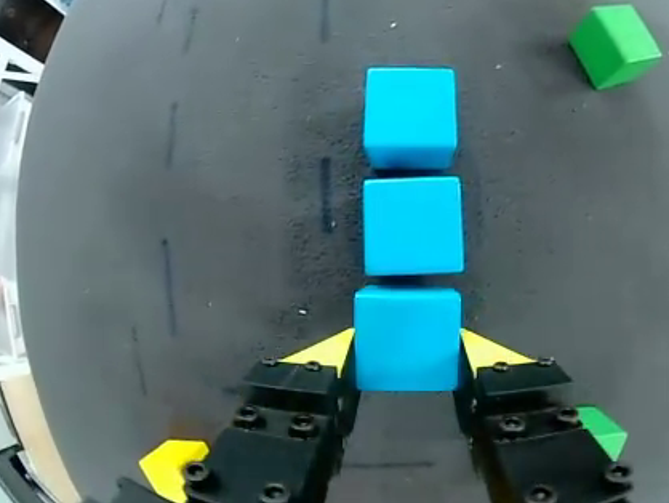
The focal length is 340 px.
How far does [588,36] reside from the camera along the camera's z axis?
93 millimetres

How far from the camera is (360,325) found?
0.309 ft

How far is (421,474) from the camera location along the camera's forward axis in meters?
0.13

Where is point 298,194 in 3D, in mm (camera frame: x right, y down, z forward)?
(-15, -23, 137)

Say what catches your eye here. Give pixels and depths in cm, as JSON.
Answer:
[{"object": "end blue cube", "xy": [407, 327], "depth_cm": 9.1}]

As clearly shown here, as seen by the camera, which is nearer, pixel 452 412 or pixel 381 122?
pixel 381 122

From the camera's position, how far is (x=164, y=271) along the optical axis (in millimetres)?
153

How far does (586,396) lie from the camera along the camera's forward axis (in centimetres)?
11.0

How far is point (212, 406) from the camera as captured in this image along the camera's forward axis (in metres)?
0.15

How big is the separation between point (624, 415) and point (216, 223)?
21.6 centimetres

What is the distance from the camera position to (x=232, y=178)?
0.473 ft

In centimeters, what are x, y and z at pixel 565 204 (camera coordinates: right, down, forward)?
(9.3, -1.7, 11.3)

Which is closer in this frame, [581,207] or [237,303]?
[581,207]

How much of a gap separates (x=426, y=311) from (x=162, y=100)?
0.556ft

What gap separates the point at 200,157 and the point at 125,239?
6.5cm

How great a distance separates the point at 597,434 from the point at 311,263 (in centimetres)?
13.5

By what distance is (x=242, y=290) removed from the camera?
143mm

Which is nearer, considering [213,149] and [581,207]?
[581,207]
